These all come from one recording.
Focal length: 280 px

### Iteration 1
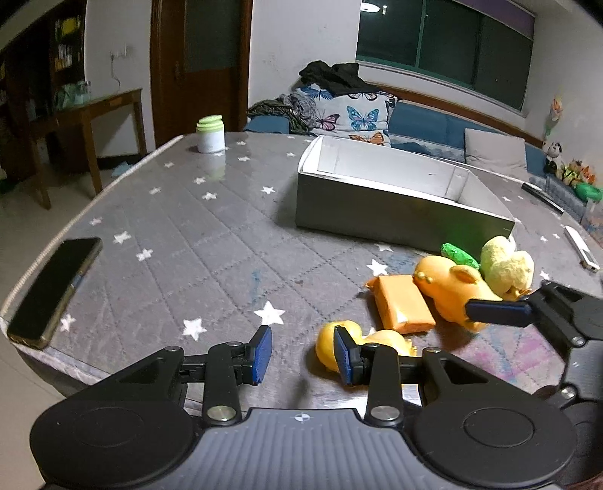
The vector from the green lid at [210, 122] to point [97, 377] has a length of 52.4cm.
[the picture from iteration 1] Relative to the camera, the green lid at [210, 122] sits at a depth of 51.3cm.
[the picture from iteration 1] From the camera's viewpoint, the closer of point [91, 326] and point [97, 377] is point [97, 377].

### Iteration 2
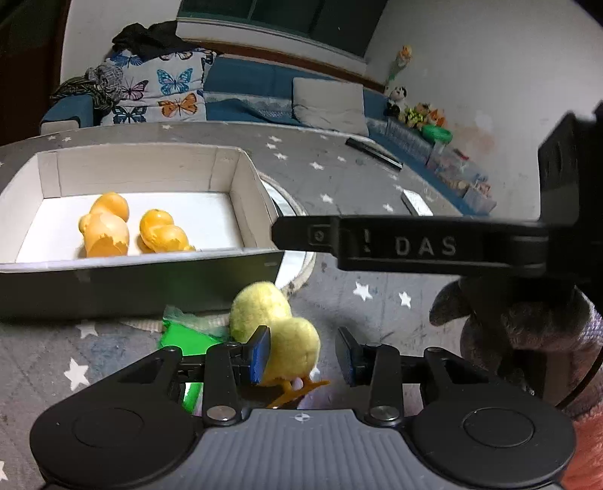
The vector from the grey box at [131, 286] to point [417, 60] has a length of 276.5cm.
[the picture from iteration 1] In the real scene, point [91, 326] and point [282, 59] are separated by 211.9cm, point to point.
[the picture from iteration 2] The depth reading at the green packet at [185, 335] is 18.4cm.
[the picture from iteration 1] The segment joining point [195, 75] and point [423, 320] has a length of 250.4cm.
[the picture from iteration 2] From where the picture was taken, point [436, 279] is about 36.6cm away.
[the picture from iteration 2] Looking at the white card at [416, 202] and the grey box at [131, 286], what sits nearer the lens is the grey box.
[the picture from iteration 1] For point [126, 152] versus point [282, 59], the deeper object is point [126, 152].
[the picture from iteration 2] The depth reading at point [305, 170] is 47.5cm.
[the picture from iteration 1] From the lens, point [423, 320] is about 21.8cm away.
